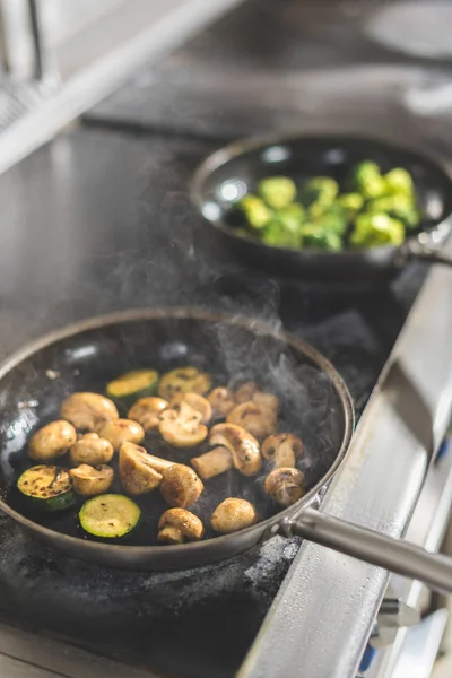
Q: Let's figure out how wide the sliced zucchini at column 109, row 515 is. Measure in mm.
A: Looks like 43 mm.
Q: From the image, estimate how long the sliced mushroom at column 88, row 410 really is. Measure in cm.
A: Roughly 4.2 cm at its longest.
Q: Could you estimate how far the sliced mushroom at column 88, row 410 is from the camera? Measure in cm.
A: Somewhere near 101.9 cm.
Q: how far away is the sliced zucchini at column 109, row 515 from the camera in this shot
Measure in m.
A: Estimated at 0.936 m.
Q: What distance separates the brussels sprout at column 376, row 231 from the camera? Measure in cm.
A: It's about 126.8 cm away.
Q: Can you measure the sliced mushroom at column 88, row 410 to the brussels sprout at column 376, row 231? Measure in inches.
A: About 15.1 in apart.
